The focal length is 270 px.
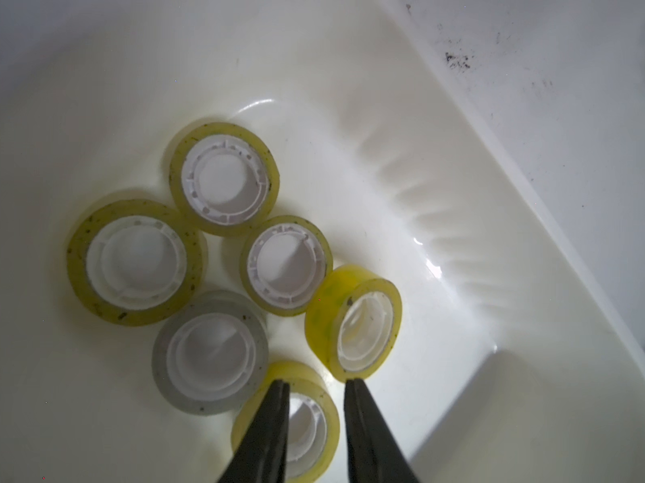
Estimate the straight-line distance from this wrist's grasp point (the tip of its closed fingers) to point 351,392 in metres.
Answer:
0.014

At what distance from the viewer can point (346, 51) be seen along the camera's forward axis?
97 mm

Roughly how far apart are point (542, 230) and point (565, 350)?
0.070 metres

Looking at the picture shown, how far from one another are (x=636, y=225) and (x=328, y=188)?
0.743ft

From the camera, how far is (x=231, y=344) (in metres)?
0.121

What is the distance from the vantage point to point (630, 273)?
0.195m

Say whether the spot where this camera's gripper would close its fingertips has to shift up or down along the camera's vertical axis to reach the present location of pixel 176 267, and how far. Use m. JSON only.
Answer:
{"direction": "up", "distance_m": 0.039}

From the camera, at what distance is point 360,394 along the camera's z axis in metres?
0.085

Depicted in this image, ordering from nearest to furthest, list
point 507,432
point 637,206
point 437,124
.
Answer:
point 437,124 < point 507,432 < point 637,206

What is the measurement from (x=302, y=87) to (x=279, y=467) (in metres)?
0.134

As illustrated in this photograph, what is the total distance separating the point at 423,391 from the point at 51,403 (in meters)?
0.181

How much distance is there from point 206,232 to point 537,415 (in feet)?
0.614

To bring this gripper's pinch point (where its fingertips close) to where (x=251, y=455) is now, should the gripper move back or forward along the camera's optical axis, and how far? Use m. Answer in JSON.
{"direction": "back", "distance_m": 0.033}

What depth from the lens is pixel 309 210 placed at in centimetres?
14.0

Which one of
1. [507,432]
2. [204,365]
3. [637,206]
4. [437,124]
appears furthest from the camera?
[637,206]

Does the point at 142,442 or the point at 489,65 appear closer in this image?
the point at 142,442

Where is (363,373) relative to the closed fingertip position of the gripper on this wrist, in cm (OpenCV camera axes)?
(2.0, 0.8, 3.0)

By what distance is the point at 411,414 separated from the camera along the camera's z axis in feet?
0.513

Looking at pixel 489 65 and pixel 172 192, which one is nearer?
pixel 172 192

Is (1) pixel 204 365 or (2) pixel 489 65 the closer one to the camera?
(1) pixel 204 365

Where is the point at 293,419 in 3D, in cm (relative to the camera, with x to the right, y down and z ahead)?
(-1.4, 8.0, 13.1)

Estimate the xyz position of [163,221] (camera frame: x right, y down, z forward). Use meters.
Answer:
(-0.064, -0.008, 0.109)

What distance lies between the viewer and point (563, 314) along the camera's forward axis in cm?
11.7

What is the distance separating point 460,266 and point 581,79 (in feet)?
0.511

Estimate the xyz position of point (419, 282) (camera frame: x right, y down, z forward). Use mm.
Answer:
(54, 21, 154)

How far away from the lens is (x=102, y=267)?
10.6 centimetres

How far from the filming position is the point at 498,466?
147 mm
